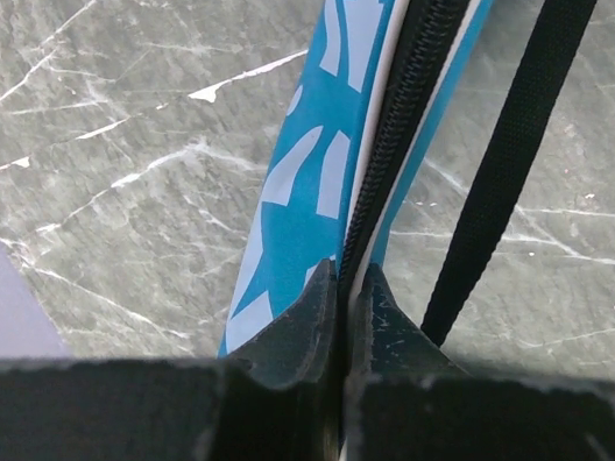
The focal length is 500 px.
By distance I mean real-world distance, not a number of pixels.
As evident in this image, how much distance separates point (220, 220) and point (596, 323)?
0.876 feet

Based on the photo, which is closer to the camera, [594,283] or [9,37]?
[594,283]

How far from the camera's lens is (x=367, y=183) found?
0.11 metres

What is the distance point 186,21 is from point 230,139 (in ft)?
0.25

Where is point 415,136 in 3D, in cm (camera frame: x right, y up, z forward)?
(2.3, 2.0, 10.4)

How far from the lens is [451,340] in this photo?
34.6cm

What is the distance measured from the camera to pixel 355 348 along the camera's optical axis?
0.281ft

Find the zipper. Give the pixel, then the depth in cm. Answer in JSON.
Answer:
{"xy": [414, 61], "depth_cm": 9.4}

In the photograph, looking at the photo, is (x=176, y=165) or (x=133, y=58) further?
(x=176, y=165)

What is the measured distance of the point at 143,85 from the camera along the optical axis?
0.35m

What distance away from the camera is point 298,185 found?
0.18 metres

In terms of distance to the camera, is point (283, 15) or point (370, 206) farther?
point (283, 15)

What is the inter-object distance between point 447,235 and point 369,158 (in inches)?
8.64

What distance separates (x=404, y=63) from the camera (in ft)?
0.31

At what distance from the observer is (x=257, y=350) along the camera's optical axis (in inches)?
3.37

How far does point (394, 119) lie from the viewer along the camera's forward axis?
0.10 meters

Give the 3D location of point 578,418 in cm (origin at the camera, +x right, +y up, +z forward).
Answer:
(1.7, -1.2, 3.0)

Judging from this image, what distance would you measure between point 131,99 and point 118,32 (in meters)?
0.04
